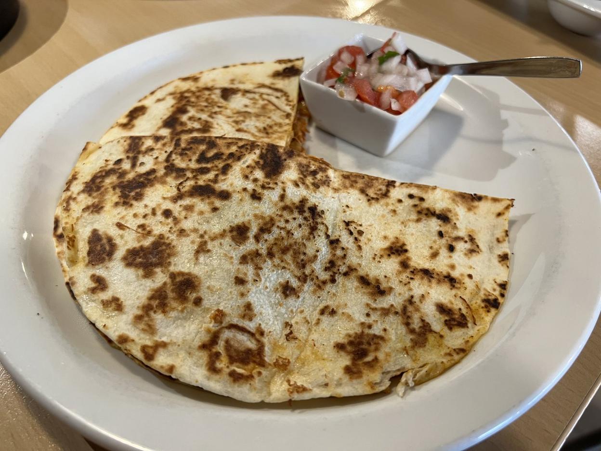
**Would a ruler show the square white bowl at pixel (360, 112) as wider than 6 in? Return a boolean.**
False

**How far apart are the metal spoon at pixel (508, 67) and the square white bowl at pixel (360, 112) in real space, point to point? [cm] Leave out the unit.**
8.2

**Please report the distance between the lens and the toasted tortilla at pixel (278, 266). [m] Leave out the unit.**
0.244

